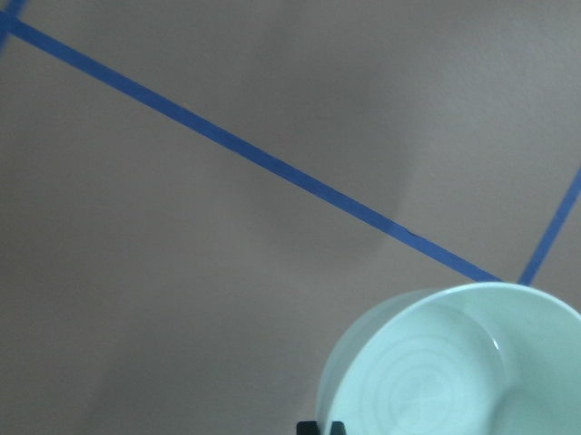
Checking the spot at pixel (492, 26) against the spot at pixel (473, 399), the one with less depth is the spot at pixel (473, 399).
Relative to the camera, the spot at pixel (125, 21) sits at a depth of 27.0 cm.
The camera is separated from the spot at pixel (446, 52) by 28.8 cm.
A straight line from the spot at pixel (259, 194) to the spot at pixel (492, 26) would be 19.7 cm long.
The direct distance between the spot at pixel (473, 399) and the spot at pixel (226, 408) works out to 17.0 cm.
